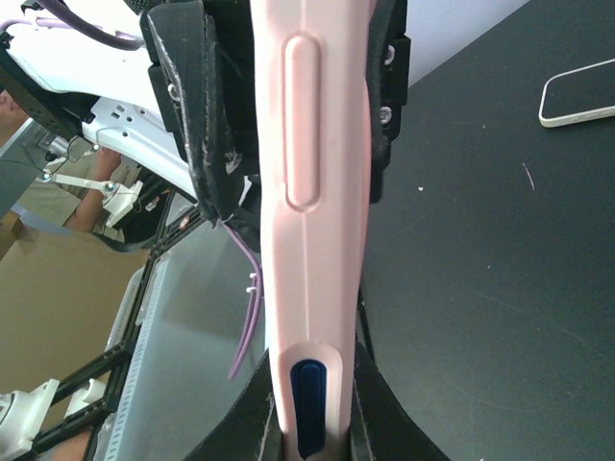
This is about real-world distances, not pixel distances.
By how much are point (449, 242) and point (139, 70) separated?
13.88 inches

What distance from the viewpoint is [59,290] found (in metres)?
1.62

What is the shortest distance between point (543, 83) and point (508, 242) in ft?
0.77

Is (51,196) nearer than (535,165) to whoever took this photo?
No

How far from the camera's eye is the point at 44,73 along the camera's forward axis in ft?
1.13

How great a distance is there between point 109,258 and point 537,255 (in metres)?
1.82

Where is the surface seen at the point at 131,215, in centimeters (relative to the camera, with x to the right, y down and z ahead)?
(-66.6, -6.3, 144.7)

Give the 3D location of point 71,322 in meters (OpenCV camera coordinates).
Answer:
(-1.017, 0.396, 1.631)

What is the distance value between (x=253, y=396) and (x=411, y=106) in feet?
2.09

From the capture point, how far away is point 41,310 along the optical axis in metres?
1.57

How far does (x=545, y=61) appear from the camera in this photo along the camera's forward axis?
48.3cm

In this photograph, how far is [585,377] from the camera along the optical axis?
0.28 metres

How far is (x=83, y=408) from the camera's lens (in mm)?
748

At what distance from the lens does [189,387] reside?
1.937 ft

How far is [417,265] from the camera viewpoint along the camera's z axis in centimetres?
43.7

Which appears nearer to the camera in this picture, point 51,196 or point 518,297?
point 518,297

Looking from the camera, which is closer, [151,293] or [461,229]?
[461,229]
